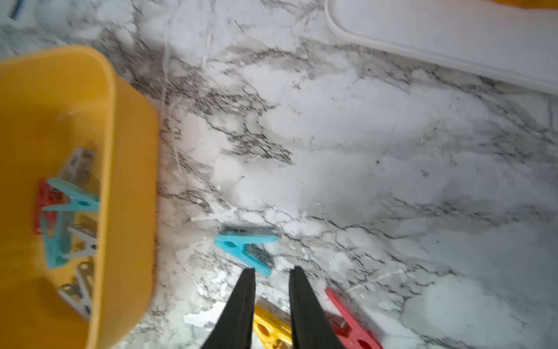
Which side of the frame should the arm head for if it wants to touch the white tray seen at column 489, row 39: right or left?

Right.

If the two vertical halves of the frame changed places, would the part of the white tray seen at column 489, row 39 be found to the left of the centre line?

Yes.

